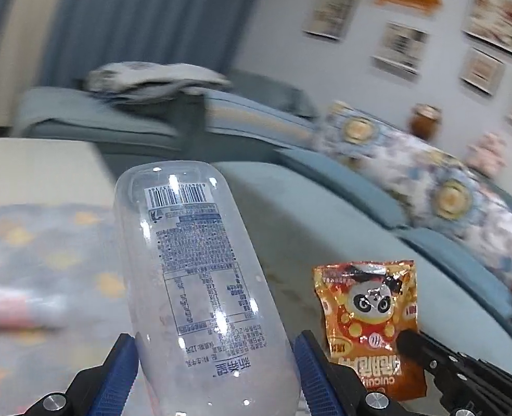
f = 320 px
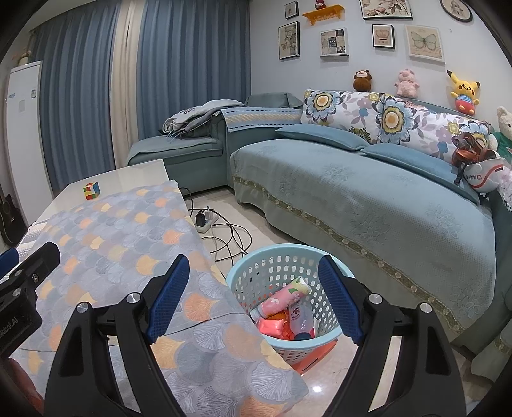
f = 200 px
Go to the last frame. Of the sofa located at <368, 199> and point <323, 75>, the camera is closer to the sofa located at <368, 199>.
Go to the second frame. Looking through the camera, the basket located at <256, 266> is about 1.5 feet away.
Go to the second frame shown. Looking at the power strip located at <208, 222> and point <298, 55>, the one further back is point <298, 55>.
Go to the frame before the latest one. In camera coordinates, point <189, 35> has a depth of 7.1 feet.
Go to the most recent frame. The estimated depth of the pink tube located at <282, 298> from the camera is 1.5 feet.
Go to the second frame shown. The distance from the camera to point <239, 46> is 6.5 feet.
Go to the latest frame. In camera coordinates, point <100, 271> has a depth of 0.9 feet.
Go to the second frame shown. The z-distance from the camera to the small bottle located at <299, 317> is 1.3 feet.
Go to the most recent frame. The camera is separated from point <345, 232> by 2.2 feet.
